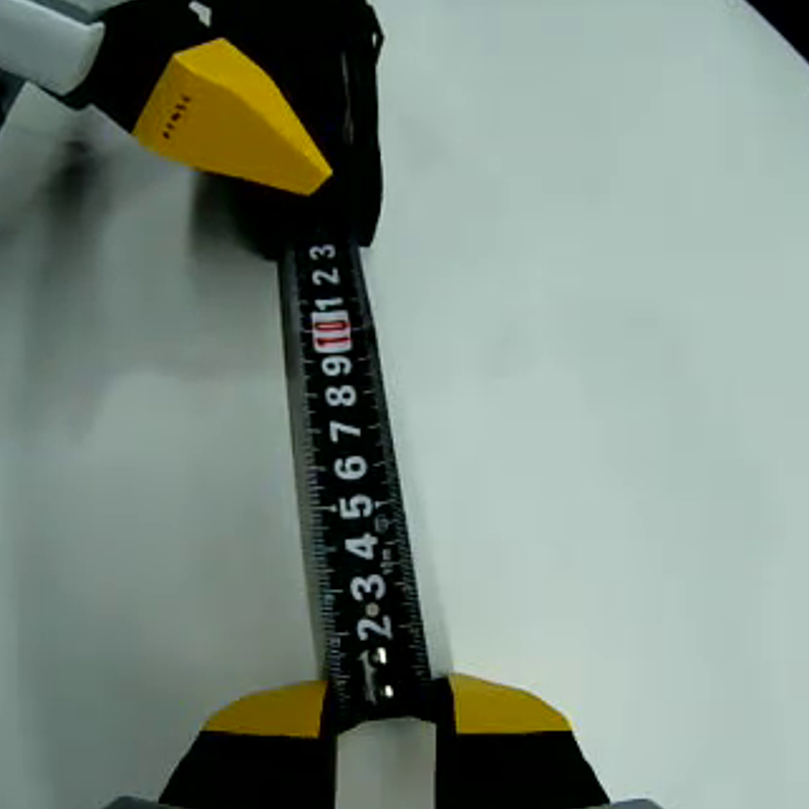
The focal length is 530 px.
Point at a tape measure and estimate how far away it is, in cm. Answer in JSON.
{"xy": [356, 527], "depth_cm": 12.0}
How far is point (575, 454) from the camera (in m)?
0.146
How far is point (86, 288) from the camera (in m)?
0.170
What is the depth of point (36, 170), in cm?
19.7
